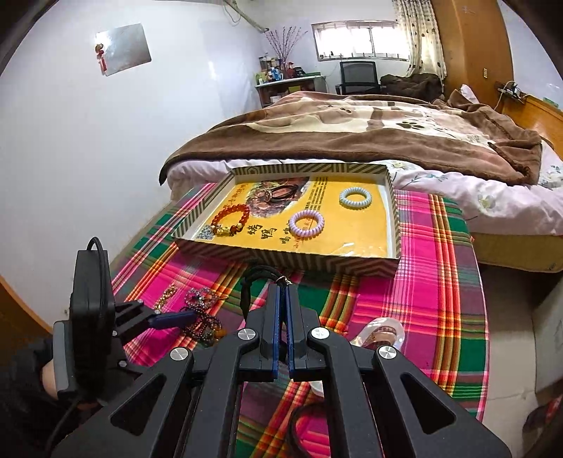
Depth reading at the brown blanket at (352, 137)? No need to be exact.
about 675mm

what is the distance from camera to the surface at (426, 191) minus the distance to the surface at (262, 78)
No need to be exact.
about -1629mm

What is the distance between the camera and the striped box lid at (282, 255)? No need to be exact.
about 249mm

